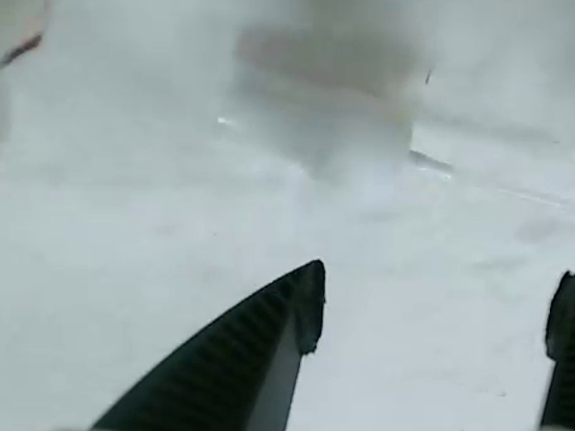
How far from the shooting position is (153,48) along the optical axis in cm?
13.0

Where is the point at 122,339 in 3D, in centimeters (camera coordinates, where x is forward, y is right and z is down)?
(22.3, -6.1, 4.6)

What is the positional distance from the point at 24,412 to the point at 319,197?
0.183 metres

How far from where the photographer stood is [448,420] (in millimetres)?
261

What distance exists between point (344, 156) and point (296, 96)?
2.1 centimetres

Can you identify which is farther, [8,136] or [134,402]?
[8,136]

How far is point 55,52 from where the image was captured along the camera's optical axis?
0.427 ft

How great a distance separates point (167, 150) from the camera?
0.500 ft

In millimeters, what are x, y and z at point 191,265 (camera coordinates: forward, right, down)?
(189, -31, 16)

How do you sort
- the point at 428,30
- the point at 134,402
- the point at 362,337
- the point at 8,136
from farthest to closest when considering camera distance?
the point at 362,337 → the point at 8,136 → the point at 428,30 → the point at 134,402

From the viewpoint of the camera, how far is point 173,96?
5.49 inches

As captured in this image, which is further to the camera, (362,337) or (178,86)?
(362,337)

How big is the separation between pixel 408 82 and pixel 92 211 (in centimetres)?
9.7

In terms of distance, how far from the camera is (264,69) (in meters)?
0.134

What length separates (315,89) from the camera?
0.137 meters

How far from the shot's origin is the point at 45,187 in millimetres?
162

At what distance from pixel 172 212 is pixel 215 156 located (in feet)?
0.089

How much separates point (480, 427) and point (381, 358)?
0.285ft

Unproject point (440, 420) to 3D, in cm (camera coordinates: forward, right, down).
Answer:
(26.0, 7.0, 9.4)

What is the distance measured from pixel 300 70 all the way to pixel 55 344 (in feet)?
0.501

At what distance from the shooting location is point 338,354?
0.718 feet

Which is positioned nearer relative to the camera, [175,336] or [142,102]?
[142,102]

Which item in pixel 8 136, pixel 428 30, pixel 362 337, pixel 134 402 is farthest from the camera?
pixel 362 337
